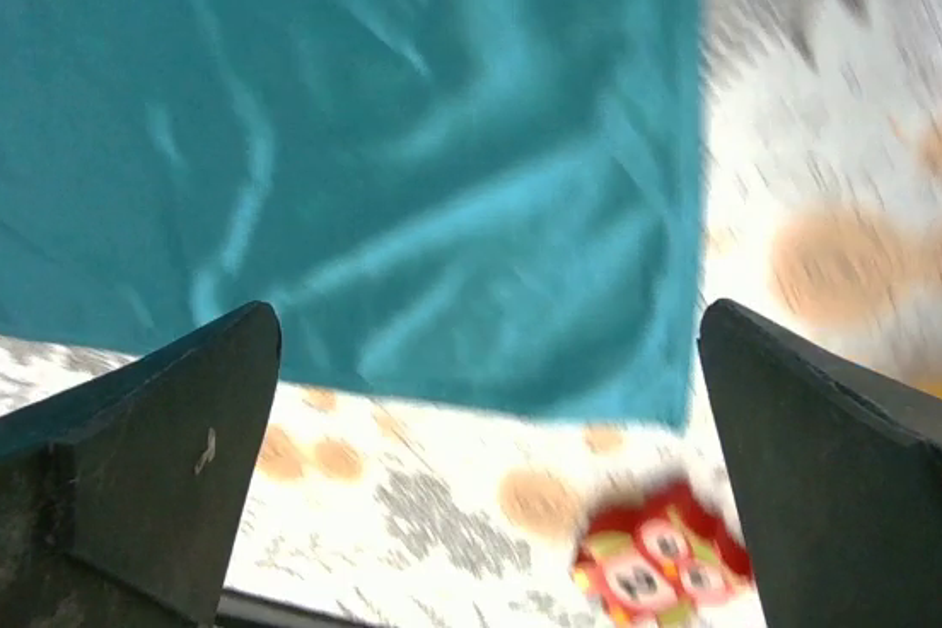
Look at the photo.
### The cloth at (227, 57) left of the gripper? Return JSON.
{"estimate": true}

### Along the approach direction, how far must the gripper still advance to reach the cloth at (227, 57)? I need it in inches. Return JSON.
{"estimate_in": 6.5}

